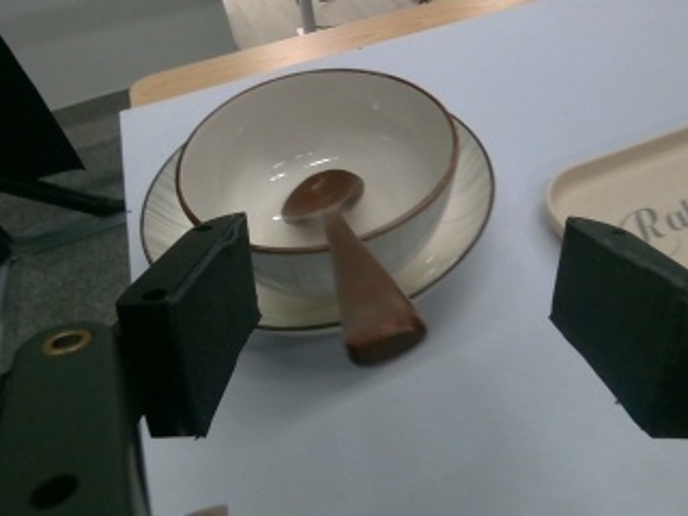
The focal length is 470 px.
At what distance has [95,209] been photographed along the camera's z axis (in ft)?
4.20

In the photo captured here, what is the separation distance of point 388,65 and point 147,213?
23.1cm

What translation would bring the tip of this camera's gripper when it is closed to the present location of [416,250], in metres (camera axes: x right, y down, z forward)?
(0.013, -0.005, 0.081)

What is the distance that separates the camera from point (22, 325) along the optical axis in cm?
111.7

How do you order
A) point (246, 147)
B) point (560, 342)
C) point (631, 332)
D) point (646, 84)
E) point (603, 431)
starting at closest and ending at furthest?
point (631, 332)
point (603, 431)
point (560, 342)
point (246, 147)
point (646, 84)

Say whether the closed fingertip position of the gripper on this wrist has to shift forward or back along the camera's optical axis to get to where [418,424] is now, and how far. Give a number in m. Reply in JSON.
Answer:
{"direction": "forward", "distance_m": 0.075}

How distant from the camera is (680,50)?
340mm

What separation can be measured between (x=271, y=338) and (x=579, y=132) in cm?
23.3

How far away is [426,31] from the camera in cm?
40.7

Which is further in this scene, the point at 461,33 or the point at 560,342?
the point at 461,33

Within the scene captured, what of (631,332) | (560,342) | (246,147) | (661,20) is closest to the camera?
(631,332)

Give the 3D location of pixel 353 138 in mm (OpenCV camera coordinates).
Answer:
(5, -59, 233)

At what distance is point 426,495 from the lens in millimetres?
169

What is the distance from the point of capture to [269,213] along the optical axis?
0.742ft

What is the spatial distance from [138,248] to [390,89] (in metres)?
0.16

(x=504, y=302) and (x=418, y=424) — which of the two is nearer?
(x=418, y=424)

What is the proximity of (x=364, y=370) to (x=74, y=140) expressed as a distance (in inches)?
66.64

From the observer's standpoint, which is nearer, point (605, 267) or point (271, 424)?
point (605, 267)

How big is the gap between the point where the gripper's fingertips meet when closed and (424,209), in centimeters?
6.1

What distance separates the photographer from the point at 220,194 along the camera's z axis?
214 millimetres

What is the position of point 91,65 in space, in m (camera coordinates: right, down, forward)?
(-0.801, -0.613, 1.532)

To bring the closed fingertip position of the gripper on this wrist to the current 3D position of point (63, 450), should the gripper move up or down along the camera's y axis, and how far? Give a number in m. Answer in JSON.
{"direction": "down", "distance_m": 0.020}

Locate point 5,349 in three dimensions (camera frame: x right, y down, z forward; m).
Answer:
(-0.744, 0.202, 1.072)

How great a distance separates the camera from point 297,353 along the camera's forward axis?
21.5 cm

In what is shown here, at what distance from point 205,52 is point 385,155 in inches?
63.74

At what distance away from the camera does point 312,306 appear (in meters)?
0.20

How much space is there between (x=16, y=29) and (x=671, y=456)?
1787 mm
